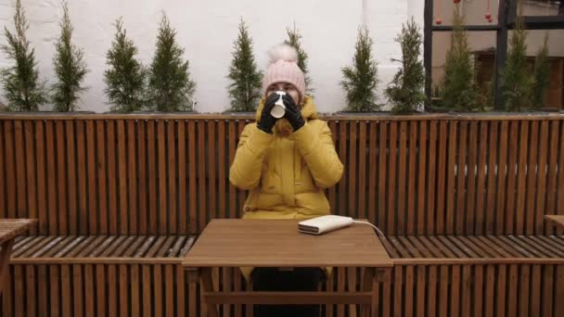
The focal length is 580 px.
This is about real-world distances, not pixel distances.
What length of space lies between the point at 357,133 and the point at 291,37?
34.7 inches

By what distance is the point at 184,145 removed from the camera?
3.78 meters

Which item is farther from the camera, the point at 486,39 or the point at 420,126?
the point at 486,39

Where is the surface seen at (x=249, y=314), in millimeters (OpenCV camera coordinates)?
(-187, 888, 3273)

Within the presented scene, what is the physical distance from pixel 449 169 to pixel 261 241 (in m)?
1.94

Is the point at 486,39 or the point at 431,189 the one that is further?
the point at 486,39

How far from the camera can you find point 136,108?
13.3ft

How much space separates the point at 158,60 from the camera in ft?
13.2

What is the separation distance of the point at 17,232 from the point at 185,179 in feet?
4.91

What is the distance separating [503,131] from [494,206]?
499 millimetres

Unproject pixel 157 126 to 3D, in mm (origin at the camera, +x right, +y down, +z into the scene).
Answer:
(-818, -210, 3777)

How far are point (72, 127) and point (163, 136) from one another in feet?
1.95

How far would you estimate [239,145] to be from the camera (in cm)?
300

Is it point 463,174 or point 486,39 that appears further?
point 486,39

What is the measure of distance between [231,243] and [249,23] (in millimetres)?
2431

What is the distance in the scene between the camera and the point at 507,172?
12.5 ft

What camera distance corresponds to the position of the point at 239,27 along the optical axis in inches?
167

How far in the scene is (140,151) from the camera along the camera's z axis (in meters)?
3.78

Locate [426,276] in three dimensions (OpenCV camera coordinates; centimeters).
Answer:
(85, 70, 340)

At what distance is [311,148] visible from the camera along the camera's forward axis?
107 inches

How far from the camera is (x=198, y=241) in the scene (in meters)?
2.29
